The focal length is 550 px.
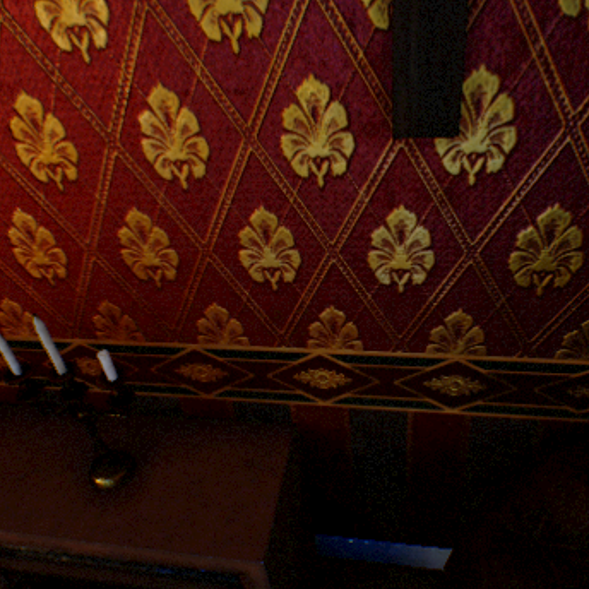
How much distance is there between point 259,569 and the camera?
1559 millimetres

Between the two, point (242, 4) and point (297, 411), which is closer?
point (242, 4)

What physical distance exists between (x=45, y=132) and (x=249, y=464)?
116 centimetres

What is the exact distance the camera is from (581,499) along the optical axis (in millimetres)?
1390

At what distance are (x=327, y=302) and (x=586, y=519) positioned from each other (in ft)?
2.82

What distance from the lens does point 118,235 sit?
1.57 metres

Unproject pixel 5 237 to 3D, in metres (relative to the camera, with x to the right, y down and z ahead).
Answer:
(-0.86, -0.17, 1.65)

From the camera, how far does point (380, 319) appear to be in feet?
5.19

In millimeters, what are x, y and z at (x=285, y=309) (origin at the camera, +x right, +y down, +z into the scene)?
(-26, 44, 1622)

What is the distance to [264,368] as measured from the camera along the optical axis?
1795 mm

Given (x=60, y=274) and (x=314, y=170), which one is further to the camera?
(x=60, y=274)

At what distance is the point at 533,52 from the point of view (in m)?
1.10

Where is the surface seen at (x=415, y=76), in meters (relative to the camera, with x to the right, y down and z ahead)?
(0.25, -0.45, 1.13)

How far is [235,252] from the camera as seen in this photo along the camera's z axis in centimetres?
153

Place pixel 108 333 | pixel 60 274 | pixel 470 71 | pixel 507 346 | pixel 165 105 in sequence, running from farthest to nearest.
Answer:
pixel 108 333 → pixel 60 274 → pixel 507 346 → pixel 165 105 → pixel 470 71

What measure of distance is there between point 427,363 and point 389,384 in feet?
0.49

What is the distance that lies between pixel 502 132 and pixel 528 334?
599 millimetres

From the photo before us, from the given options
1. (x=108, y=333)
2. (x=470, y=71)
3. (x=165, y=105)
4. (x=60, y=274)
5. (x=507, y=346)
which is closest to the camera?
(x=470, y=71)

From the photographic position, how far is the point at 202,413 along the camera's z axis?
199cm

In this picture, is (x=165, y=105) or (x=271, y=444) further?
(x=271, y=444)

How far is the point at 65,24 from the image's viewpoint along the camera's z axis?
4.05 ft

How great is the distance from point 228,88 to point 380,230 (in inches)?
19.9

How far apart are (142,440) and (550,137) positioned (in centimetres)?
158
